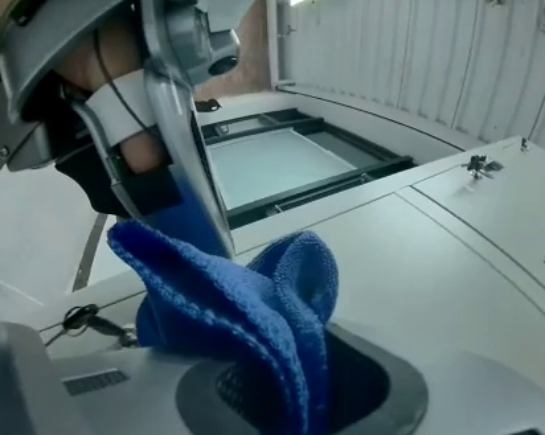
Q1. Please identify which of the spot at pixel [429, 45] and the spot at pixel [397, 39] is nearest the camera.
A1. The spot at pixel [429, 45] is nearer the lens.

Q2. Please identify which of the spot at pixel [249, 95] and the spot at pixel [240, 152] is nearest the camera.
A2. The spot at pixel [240, 152] is nearer the lens.

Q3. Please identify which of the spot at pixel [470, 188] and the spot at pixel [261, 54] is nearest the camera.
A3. The spot at pixel [470, 188] is nearer the lens.

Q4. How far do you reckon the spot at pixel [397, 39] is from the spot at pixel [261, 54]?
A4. Somewhere around 2.80 m.

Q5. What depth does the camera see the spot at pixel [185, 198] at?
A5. Close to 0.08 m.

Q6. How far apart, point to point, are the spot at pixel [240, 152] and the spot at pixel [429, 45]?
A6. Around 2.48 m, point to point.

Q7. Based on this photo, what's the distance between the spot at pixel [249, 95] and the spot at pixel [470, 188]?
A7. ~4.16 m

